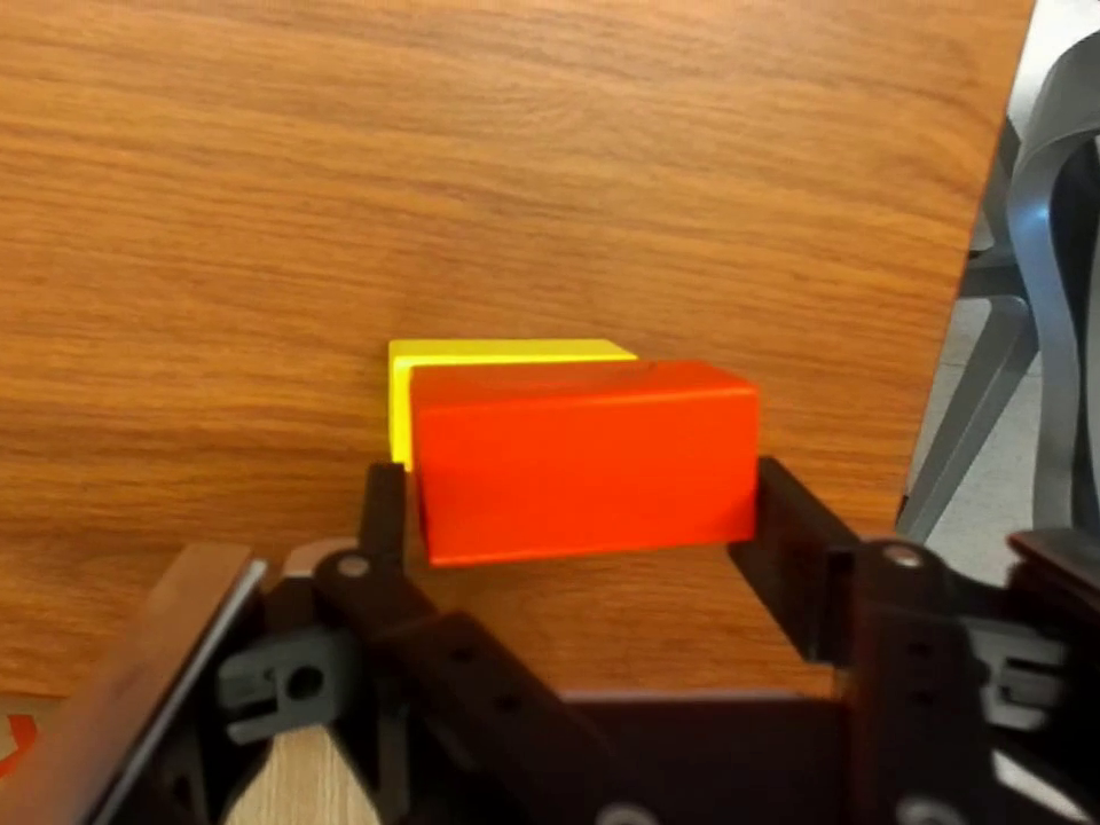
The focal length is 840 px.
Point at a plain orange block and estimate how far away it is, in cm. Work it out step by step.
Pixel: (582, 456)
Endpoints: (416, 467), (756, 456)
Apparent size = sqrt((756 - 416)^2 + (467 - 456)^2) = 340 px
True size ≈ 6.1 cm
Depth = focal length * true size / apparent size = 840 * 6.1 / 340 = 15.1 cm
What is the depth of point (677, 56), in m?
0.226
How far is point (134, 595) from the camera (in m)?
0.248
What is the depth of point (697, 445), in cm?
15.1
